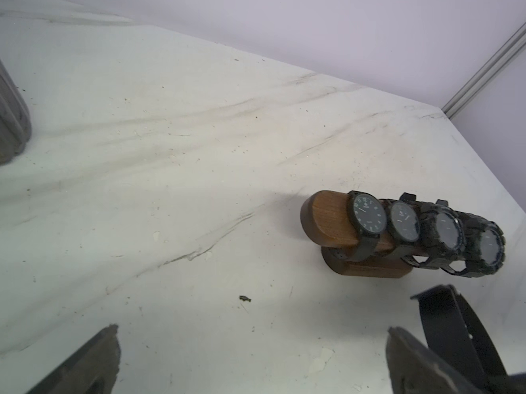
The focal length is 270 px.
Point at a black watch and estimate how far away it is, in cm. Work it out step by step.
Location: (366, 212)
Endpoints: (354, 261), (371, 195)
Span in the image = sqrt((371 - 354)^2 + (261 - 195)^2) = 68 px
Real span ≈ 6.3 cm
Depth = focal length * real span / span in the image = 270 * 6.3 / 68 = 25.0 cm
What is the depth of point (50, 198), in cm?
25.6
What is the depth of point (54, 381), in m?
0.069
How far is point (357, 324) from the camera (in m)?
0.289
